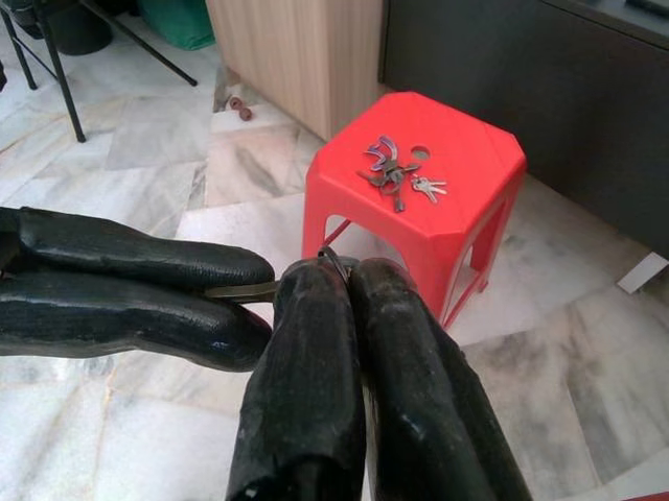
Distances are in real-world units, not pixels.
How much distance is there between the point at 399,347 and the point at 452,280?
586mm

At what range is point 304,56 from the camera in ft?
3.344

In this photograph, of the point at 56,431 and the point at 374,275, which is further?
the point at 56,431

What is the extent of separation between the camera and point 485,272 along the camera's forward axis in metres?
0.913

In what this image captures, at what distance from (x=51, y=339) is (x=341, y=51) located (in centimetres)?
99.2

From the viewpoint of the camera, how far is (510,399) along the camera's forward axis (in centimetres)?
86.3

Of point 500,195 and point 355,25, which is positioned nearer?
point 500,195

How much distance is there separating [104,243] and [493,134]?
2.161 ft

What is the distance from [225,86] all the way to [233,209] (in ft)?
1.887

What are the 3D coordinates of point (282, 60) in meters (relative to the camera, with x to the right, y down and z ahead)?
(-0.133, -0.494, 1.111)

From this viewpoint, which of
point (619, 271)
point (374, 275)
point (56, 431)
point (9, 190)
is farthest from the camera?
point (9, 190)

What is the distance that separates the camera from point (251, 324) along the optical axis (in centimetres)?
12.2

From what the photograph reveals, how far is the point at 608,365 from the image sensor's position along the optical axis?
893mm

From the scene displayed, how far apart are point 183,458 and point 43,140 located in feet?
3.688

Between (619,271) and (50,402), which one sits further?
(619,271)

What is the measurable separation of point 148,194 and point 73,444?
0.654 metres

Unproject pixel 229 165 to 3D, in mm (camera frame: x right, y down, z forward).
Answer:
(-310, -243, 1259)

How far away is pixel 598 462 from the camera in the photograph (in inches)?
31.31

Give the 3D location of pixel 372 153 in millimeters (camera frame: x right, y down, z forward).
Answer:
(60, -141, 640)

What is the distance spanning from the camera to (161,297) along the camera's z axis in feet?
0.378

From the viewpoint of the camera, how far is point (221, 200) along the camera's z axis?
1180 millimetres

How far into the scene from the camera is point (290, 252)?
107.6 centimetres

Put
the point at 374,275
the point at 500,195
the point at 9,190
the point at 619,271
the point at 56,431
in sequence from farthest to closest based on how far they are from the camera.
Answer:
1. the point at 9,190
2. the point at 619,271
3. the point at 56,431
4. the point at 500,195
5. the point at 374,275
